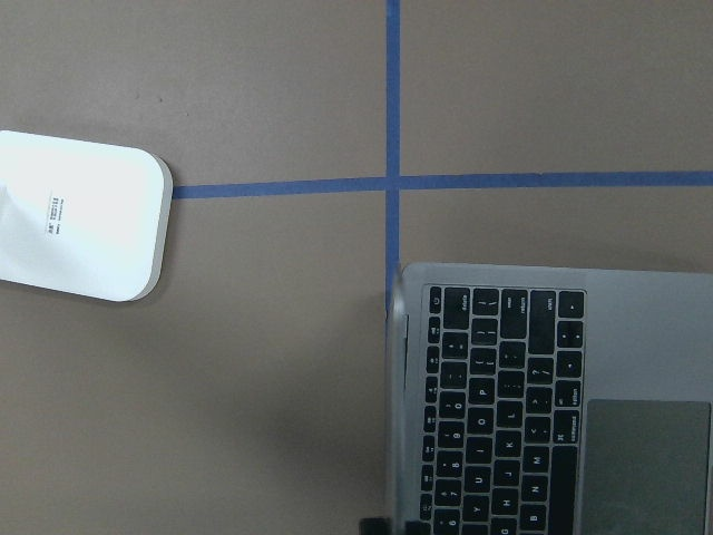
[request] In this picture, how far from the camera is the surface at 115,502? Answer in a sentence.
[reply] From where the picture was taken, the surface at 115,502 is about 416 millimeters away.
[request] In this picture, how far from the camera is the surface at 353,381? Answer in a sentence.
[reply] From where the picture was taken, the surface at 353,381 is about 384 millimeters away.
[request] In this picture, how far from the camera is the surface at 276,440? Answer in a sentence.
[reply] From where the picture was taken, the surface at 276,440 is about 394 millimeters away.
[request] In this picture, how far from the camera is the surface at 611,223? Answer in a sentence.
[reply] From where the picture was taken, the surface at 611,223 is about 354 millimeters away.
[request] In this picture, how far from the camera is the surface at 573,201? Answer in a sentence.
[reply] From where the picture was taken, the surface at 573,201 is about 359 millimeters away.
